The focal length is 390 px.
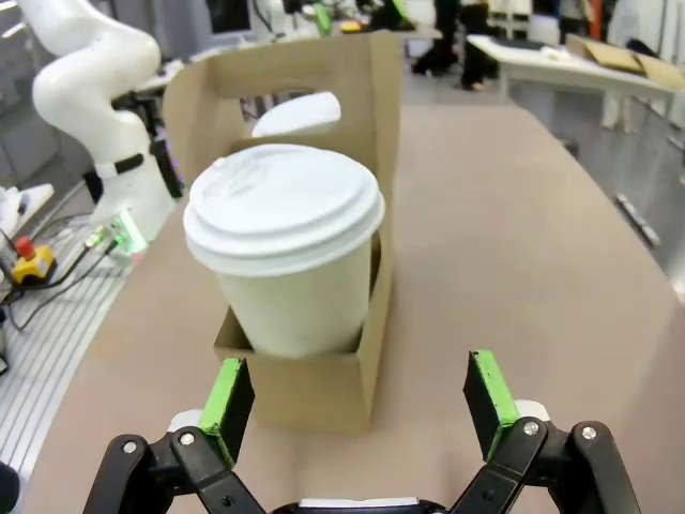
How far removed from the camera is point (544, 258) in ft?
1.177

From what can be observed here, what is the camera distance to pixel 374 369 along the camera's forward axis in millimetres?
253

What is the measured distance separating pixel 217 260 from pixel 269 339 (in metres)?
0.059

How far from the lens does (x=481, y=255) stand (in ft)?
1.228

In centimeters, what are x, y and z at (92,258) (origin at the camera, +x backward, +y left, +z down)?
(-64.9, 48.7, -1.2)

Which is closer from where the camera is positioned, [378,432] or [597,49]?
[378,432]

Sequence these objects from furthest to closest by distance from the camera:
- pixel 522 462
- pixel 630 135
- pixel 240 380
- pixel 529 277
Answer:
pixel 630 135, pixel 529 277, pixel 240 380, pixel 522 462

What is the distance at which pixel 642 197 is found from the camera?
2056 millimetres

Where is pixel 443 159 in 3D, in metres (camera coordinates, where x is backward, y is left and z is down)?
(-0.543, -0.147, -0.155)

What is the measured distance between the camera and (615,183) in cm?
220.9

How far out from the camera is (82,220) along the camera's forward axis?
0.849 metres

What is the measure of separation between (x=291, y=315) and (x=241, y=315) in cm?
3.0

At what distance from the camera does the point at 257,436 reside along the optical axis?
0.827 feet

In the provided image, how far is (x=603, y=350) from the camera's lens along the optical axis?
0.265 meters

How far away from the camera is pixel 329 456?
9.32 inches

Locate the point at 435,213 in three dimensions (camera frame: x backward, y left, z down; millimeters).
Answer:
(-437, -106, -59)

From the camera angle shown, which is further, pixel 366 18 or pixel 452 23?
pixel 452 23

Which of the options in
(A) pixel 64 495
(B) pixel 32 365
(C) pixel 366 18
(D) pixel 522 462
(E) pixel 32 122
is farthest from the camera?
(E) pixel 32 122

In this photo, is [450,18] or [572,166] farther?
[450,18]

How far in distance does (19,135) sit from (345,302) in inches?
143.68

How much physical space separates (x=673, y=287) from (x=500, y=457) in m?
0.370

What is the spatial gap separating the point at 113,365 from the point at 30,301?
0.529 meters

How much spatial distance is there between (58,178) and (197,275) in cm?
329.6
